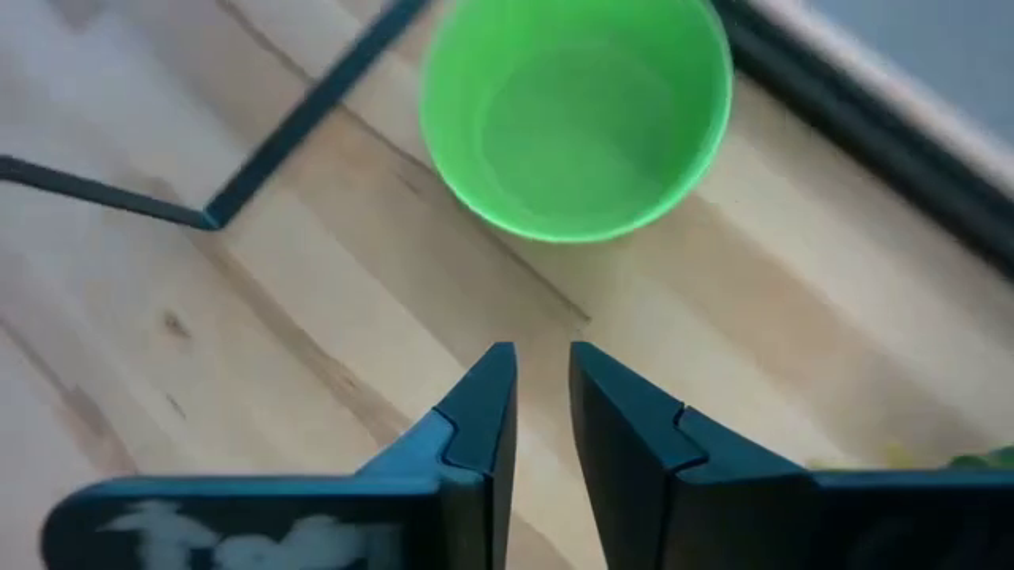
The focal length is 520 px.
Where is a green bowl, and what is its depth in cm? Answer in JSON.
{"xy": [579, 86], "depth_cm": 23.8}
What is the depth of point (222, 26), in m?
0.277
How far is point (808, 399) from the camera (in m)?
0.215
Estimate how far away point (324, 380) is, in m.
0.252
